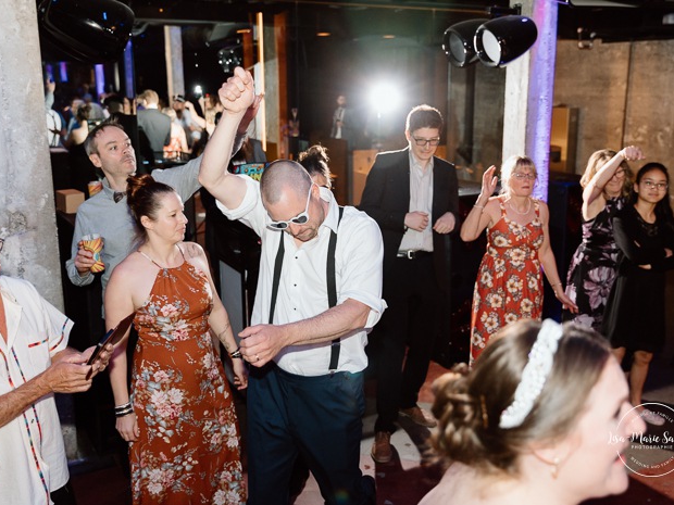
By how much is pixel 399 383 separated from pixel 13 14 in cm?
254

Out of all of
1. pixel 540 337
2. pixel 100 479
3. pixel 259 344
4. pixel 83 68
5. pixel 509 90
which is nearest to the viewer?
pixel 540 337

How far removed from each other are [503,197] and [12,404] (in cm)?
280

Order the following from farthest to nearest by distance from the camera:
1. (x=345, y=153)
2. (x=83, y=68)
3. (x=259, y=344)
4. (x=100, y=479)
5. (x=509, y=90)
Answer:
(x=83, y=68)
(x=345, y=153)
(x=509, y=90)
(x=100, y=479)
(x=259, y=344)

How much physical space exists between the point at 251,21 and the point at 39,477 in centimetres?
944

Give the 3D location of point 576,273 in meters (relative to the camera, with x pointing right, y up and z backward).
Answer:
(1.48, -0.13, -4.27)

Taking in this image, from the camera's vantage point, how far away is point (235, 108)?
220cm

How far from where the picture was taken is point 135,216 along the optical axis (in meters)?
2.81

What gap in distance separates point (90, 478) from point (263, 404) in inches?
58.5

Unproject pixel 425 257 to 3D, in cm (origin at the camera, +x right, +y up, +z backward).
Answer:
(48, -3, -373)

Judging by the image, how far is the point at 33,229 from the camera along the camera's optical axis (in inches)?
129

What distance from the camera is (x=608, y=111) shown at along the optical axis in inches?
348

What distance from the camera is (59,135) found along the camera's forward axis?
915 centimetres

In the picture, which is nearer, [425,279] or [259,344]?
[259,344]

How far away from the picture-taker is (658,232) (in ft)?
12.8

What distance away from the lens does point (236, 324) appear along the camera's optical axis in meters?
4.22

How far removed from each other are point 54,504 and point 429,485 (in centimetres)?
181

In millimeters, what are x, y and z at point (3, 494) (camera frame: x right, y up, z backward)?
(-989, -719, -2075)

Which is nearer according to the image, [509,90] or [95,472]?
[95,472]

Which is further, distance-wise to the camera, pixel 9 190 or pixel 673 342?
pixel 673 342

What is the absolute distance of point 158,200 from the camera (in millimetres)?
2752

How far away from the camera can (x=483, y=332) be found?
3.97m

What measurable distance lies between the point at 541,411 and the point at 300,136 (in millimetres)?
9448
